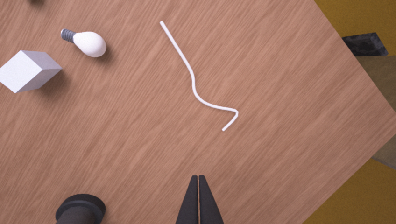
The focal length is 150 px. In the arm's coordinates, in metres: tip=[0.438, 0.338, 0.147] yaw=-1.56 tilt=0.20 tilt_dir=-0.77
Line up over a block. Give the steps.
Block: at (28, 71)
Spot straight below the gripper: (181, 106)
Offset right in the image ≈ -0.211 m
Offset up in the image ≈ 0.078 m
Image right, in the arm's axes = (cos(yaw), sin(yaw)) = (cos(-1.56), sin(-1.56)) = (0.011, -1.000)
Image up, in the arm's axes = (-sin(yaw), cos(yaw)) = (1.000, 0.011)
Move = offset right * image right + offset up * image up = -0.211 * (0.011, -1.000) + 0.078 * (1.000, 0.011) = (0.076, 0.212) m
Target = tip + move = (0.438, 0.338) + (0.076, 0.212) = (0.514, 0.550) m
Distance to move = sqrt(0.076^2 + 0.212^2) = 0.225 m
Already lined up (within 0.02 m)? 0.225 >= 0.02, so no
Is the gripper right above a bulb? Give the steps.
Bulb: at (86, 42)
Spot straight below the gripper: (181, 106)
Offset right in the image ≈ -0.132 m
Offset up in the image ≈ 0.114 m
Image right, in the arm's axes = (cos(yaw), sin(yaw)) = (cos(-1.56), sin(-1.56)) = (0.011, -1.000)
Image up, in the arm's axes = (-sin(yaw), cos(yaw)) = (1.000, 0.011)
Move = offset right * image right + offset up * image up = -0.132 * (0.011, -1.000) + 0.114 * (1.000, 0.011) = (0.113, 0.133) m
Target = tip + move = (0.438, 0.338) + (0.113, 0.133) = (0.551, 0.471) m
Distance to move = sqrt(0.113^2 + 0.133^2) = 0.175 m
Lined up (within 0.02 m)? 0.175 >= 0.02, so no
